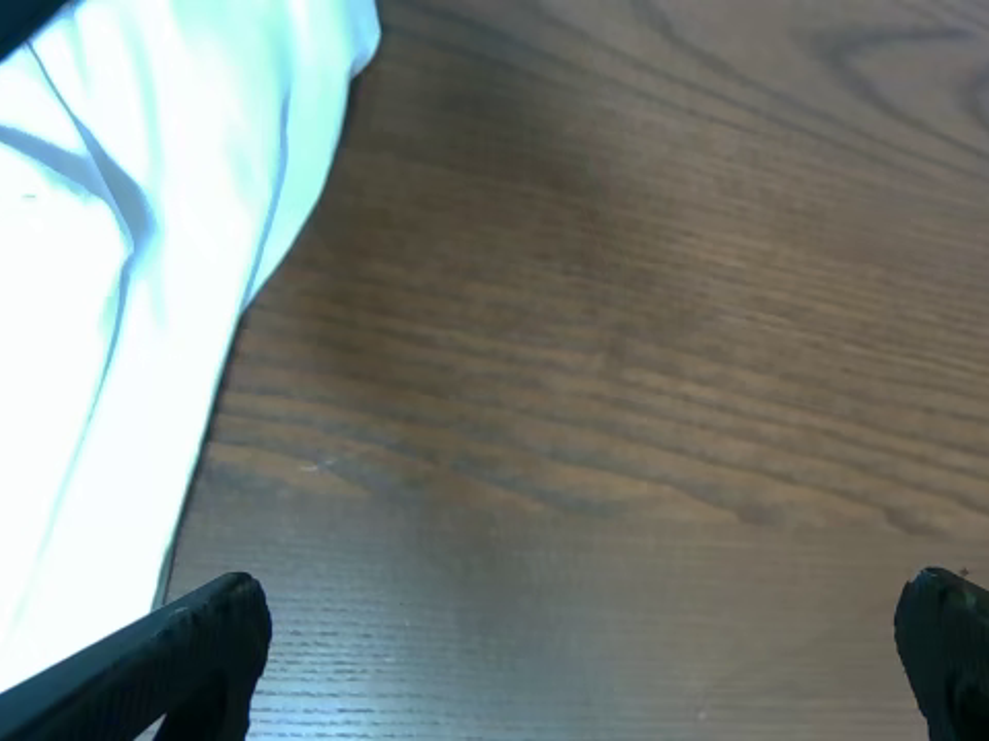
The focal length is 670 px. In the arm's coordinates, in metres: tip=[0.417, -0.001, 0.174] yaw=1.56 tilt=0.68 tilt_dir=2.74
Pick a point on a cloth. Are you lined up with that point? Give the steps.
Cloth: pixel (130, 151)
Going straight down, the gripper lands at: (449, 525)
Offset right in the image ≈ -0.115 m
Offset up in the image ≈ 0.126 m
Image right, in the arm's axes = (cos(yaw), sin(yaw)) = (cos(1.56), sin(1.56)) = (0.011, 1.000)
Image up, in the arm's axes = (-sin(yaw), cos(yaw)) = (-1.000, 0.011)
Move = offset right * image right + offset up * image up = -0.115 * (0.011, 1.000) + 0.126 * (-1.000, 0.011) = (-0.127, -0.114) m
Goal = tip + move = (0.417, -0.001) + (-0.127, -0.114) = (0.290, -0.115) m
Length of the move = sqrt((-0.127)^2 + (-0.114)^2) = 0.171 m
Lined up (within 0.02 m)? 0.171 >= 0.02, so no
